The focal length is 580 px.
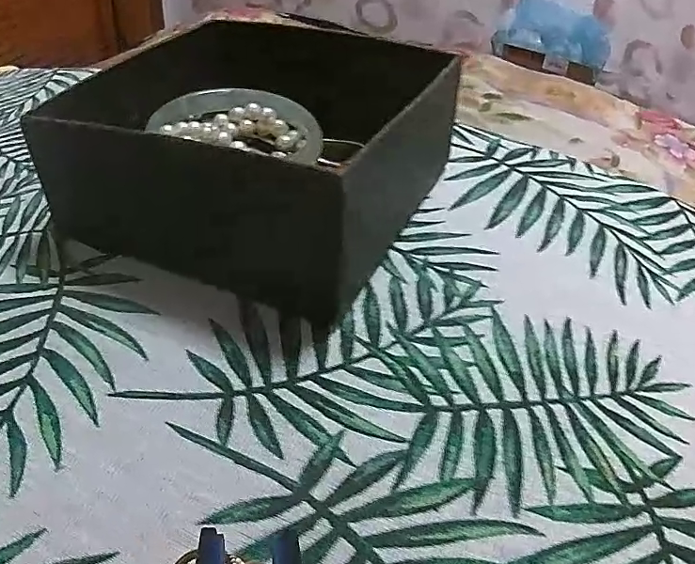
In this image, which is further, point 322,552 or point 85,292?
point 85,292

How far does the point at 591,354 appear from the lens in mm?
185

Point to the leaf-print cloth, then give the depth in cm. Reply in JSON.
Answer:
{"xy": [531, 431], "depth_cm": 15.9}

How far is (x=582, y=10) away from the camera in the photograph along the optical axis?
170.5 centimetres

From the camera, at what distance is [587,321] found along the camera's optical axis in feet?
0.65

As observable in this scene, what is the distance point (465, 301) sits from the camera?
7.84 inches

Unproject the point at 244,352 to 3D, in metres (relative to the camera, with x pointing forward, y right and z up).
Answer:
(0.175, -0.032, -0.021)

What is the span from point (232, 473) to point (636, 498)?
0.377ft

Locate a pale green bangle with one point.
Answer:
[195, 110]

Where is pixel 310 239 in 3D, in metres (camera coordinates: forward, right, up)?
(0.163, -0.010, 0.012)

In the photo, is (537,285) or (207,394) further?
(537,285)

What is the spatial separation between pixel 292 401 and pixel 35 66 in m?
1.22

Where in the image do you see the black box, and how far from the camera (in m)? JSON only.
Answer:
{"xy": [251, 214], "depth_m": 0.167}

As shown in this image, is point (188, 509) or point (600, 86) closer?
point (188, 509)

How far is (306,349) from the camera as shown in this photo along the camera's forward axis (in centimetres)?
17.7

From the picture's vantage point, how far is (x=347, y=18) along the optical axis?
79.37 inches

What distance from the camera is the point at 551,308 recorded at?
0.20 m

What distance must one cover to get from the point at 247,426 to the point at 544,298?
0.12m

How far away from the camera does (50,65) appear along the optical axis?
1105 mm

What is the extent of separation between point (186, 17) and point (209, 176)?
239.9cm
